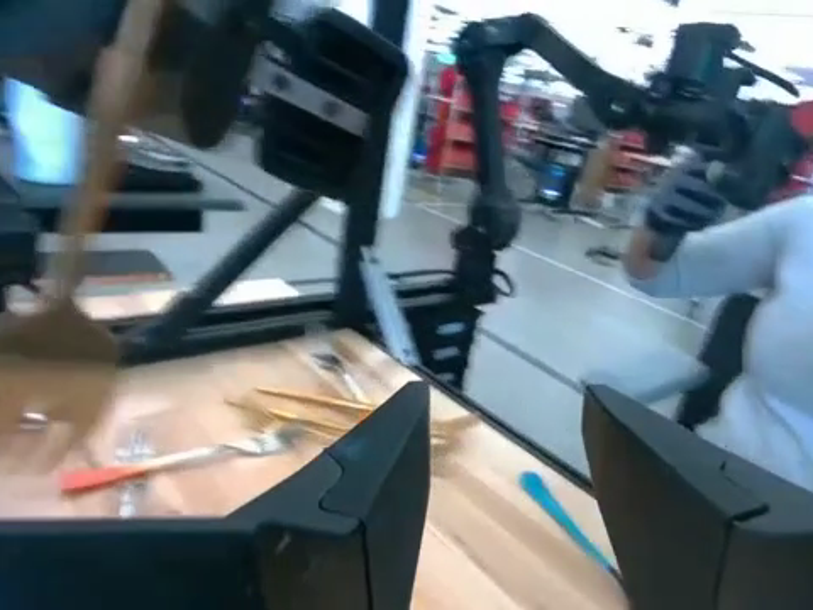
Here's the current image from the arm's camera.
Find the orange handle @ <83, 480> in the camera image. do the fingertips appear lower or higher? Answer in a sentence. In the camera image, the fingertips appear higher than the orange handle @ <83, 480>.
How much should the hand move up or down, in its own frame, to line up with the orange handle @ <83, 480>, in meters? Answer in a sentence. In gripper coordinates, the vertical correction needed to align with the orange handle @ <83, 480> is 0.183 meters down.
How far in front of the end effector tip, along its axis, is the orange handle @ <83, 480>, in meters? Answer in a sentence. The forward offset of the orange handle @ <83, 480> from the gripper's fingertips along the approach axis is 0.215 meters.
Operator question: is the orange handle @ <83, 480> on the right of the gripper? No.
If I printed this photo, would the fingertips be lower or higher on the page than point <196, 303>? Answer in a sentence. The fingertips are lower in the photo.
